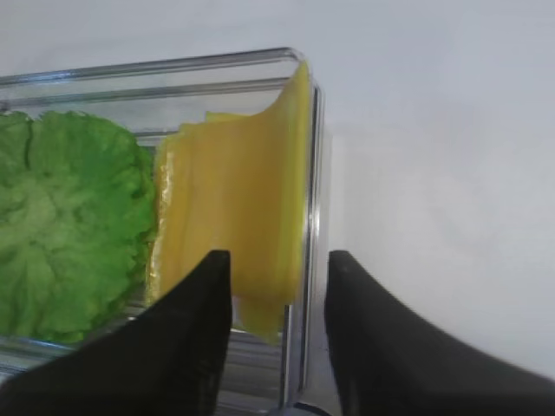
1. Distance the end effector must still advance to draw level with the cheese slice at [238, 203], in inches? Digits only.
2.6
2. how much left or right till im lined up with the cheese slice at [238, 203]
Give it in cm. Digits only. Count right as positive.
-1.8
